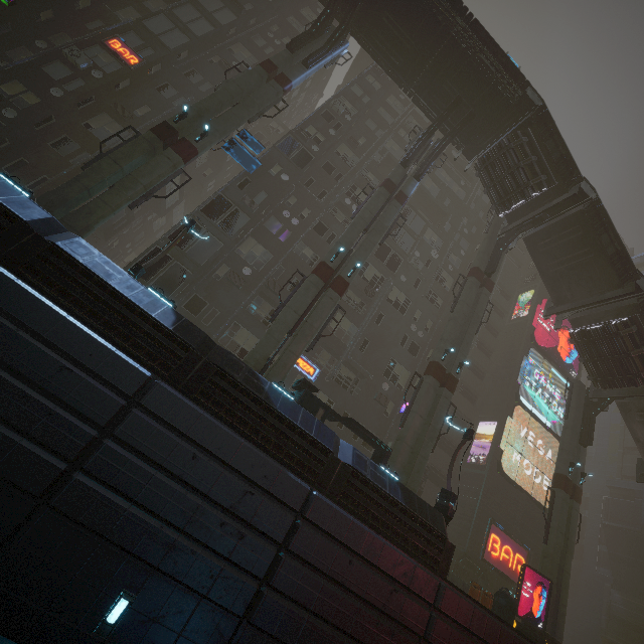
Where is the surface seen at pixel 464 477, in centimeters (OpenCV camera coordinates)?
(1259, 1375, 2847)

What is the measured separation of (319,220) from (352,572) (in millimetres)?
24203

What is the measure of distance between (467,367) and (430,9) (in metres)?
29.4

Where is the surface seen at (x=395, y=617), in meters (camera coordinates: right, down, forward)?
(2.38, 9.51, 10.37)

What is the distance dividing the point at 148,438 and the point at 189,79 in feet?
94.9

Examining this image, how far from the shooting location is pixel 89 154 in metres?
21.1

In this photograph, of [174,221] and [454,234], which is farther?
[174,221]

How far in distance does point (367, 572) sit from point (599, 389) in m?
24.5

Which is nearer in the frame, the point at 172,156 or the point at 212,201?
the point at 172,156

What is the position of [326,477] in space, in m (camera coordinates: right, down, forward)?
(0.16, 5.38, 11.14)

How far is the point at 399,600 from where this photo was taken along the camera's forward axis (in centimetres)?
1057

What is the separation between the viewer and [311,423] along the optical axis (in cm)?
1184

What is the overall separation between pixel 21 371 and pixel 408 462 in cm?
1694

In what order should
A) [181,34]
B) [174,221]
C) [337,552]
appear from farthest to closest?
[174,221] → [181,34] → [337,552]

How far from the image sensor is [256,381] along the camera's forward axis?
37.2 feet

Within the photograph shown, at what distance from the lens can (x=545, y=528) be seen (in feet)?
67.4

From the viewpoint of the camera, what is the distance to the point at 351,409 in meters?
24.2

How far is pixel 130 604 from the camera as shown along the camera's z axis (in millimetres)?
7773

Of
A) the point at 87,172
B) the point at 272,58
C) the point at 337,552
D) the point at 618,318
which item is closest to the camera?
the point at 337,552

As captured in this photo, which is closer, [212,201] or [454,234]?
[212,201]

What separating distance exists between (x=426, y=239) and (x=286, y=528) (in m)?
29.9

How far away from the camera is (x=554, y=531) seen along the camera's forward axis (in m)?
20.4

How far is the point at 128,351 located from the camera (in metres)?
9.49
